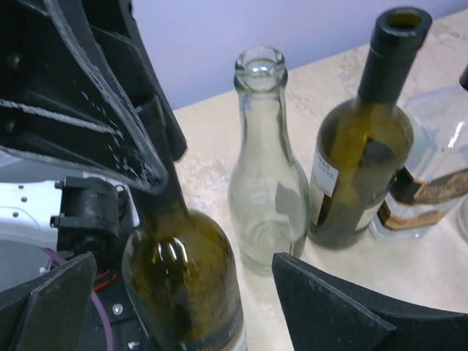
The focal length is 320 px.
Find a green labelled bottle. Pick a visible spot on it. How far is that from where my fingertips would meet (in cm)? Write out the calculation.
Where the fingertips would meet: pixel (183, 257), depth ≈ 14.6 cm
Green labelled bottle: pixel (364, 139), depth ≈ 24.9 cm
Ahead = object depth − fingertip depth = 24.9 − 14.6 = 10.3 cm
Right of the fingertips ≈ 14.2 cm
Down from the fingertips ≈ -6.8 cm
Total distance = √(ahead² + right² + down²) = √(10.3² + 14.2² + (-6.8)²) = 18.8 cm
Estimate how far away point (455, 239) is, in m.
0.38
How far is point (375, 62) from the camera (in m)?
0.20
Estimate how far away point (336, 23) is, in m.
0.57
